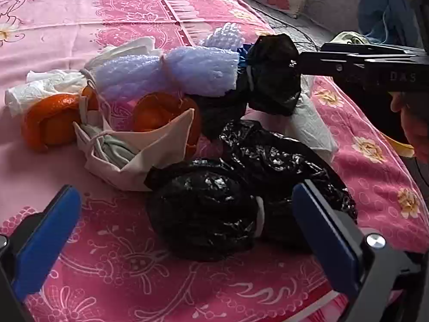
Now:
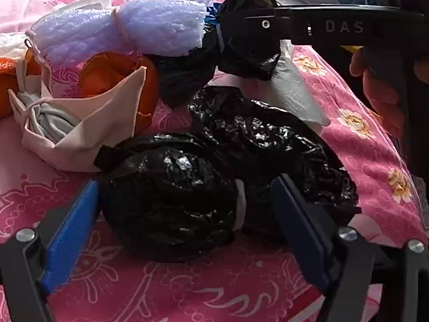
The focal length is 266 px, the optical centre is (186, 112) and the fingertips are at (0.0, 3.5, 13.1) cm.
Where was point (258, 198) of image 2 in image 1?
[275, 211]
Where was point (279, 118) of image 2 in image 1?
[292, 147]
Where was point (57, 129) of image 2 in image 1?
[120, 156]
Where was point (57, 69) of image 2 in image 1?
[111, 105]
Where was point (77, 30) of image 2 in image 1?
[132, 74]
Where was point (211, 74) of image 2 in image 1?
[242, 110]
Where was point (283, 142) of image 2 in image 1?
[295, 166]
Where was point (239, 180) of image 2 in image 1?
[259, 197]
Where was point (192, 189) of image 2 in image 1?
[226, 203]
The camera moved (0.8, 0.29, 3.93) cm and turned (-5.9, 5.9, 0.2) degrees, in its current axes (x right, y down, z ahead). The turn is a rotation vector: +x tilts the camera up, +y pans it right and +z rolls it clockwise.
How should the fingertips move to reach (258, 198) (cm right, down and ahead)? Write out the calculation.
Same point in image 1: (275, 211)
Lens distortion: too large to triangulate
Depth ≈ 12.1 cm
Right of the camera ≈ 3.5 cm
Down from the camera ≈ 4.2 cm
From the fingertips = (right, down, depth) − fingertips = (3.5, 4.2, 12.1) − (0.0, 3.5, 13.1) = (3.5, 0.7, -1.0) cm
Between the fingers? maybe
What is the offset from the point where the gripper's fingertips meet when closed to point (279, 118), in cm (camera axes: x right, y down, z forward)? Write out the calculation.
Same point in image 1: (292, 147)
Lens distortion: too large to triangulate
Depth ≈ 14.4 cm
Right of the camera ≈ 5.3 cm
Down from the camera ≈ 0.4 cm
From the fingertips = (right, down, depth) − fingertips = (5.3, 0.4, 14.4) − (0.0, 3.5, 13.1) = (5.3, -3.1, 1.3) cm
Between the fingers? no
